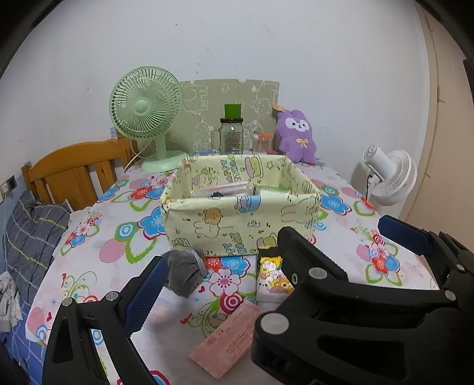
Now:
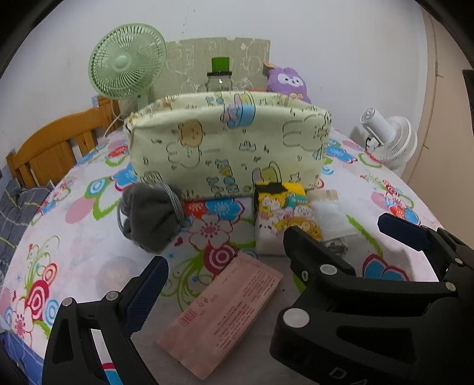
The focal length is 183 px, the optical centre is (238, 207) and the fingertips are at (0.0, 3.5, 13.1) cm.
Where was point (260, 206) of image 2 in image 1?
[261, 268]
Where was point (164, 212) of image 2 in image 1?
[193, 271]
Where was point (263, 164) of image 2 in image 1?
[265, 234]
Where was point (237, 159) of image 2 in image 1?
[245, 232]
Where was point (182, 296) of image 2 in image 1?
[205, 328]
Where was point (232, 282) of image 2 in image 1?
[239, 320]
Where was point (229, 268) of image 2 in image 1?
[238, 310]
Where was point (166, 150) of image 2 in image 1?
[193, 226]
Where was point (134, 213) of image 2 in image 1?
[173, 273]
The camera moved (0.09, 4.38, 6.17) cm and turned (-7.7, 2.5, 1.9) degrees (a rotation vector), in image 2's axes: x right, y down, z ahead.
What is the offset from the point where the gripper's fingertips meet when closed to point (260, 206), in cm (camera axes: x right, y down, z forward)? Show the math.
Same point in image 1: (261, 268)
Lens distortion: too large to triangulate
Depth ≈ 15.3 cm
Right of the camera = (x - centre x) × depth / focal length = (260 - 238) × 15.3 / 183 = 1.8 cm
Down from the camera = (y - centre y) × depth / focal length = (206 - 207) × 15.3 / 183 = -0.1 cm
Offset = (right, down, depth) - fingertips = (1.8, -0.1, 15.3) - (0.0, 3.5, 13.1) = (1.8, -3.6, 2.2) cm
Between the fingers? no
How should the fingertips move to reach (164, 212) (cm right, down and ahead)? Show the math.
Same point in image 1: (193, 271)
Lens distortion: too large to triangulate
Depth ≈ 13.6 cm
Right of the camera ≈ -5.9 cm
Down from the camera ≈ 0.4 cm
Offset = (right, down, depth) - fingertips = (-5.9, 0.4, 13.6) - (0.0, 3.5, 13.1) = (-5.9, -3.1, 0.5) cm
Between the fingers? no
